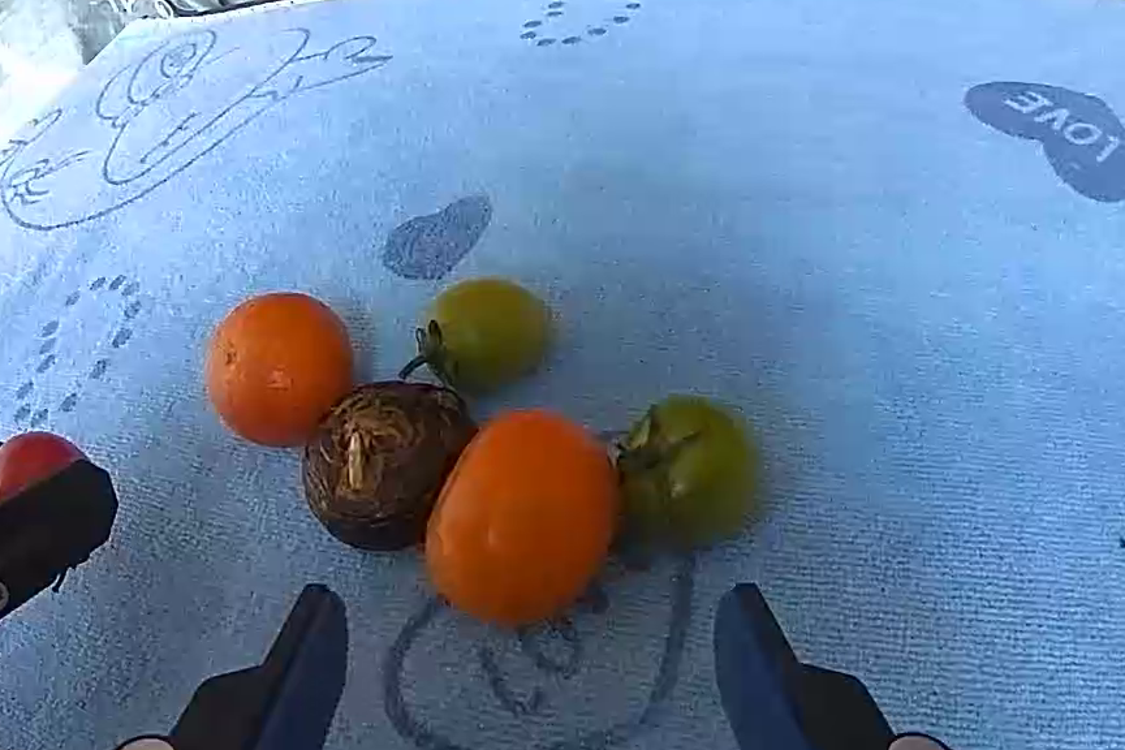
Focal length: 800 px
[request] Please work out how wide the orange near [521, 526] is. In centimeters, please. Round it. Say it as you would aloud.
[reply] Three centimetres
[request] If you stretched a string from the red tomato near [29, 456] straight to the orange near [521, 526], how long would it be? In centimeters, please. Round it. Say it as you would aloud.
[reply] Eleven centimetres
